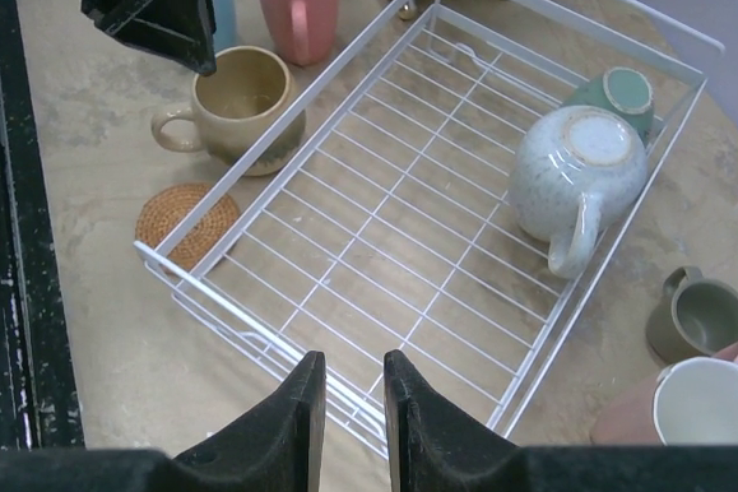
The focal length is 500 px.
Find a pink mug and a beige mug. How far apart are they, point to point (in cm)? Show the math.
Pink mug: pixel (302, 19), depth ≈ 45.8 cm
Beige mug: pixel (237, 102), depth ≈ 48.5 cm
Difference in the image plane ≈ 9.4 cm
Depth difference = 48.5 - 45.8 = 2.7 cm
Straight-line distance = sqrt(difference in the image plane^2 + depth difference^2) = sqrt(9.4^2 + 2.7^2) = 9.8 cm
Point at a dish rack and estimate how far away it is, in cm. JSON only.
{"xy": [381, 245], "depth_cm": 46.9}
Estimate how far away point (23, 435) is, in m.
0.400
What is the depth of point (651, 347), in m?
0.434
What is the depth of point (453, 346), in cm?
43.2
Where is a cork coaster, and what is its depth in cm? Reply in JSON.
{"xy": [166, 209], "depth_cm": 47.7}
